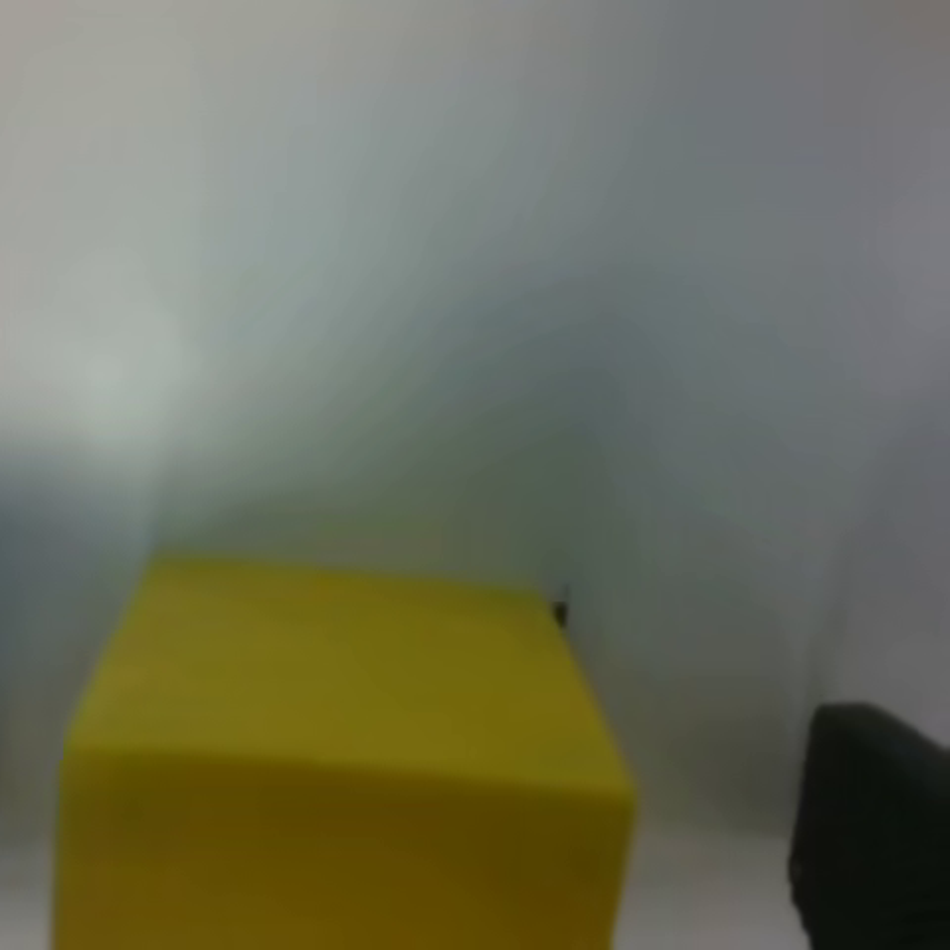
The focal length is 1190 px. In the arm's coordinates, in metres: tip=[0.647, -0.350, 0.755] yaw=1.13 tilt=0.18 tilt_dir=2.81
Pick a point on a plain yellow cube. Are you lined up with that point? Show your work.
Plain yellow cube: pixel (335, 772)
Going straight down, the gripper lands at: (359, 788)
Offset right in the picture ≈ -0.002 m
Offset up in the picture ≈ 0.017 m
Picture right, in the arm's axes = (cos(yaw), sin(yaw)) = (cos(1.13), sin(1.13)) = (0.427, 0.904)
Picture up, in the arm's axes = (-sin(yaw), cos(yaw)) = (-0.904, 0.427)
Move = offset right × picture right + offset up × picture up = -0.002 × (0.427, 0.904) + 0.017 × (-0.904, 0.427) = (-0.016, 0.005) m
Target = tip + move = (0.647, -0.350) + (-0.016, 0.005) = (0.631, -0.345) m
Distance to move = √((-0.016)² + 0.005²) = 0.017 m
Lined up (within 0.02 m)? 0.017 < 0.02, so yes
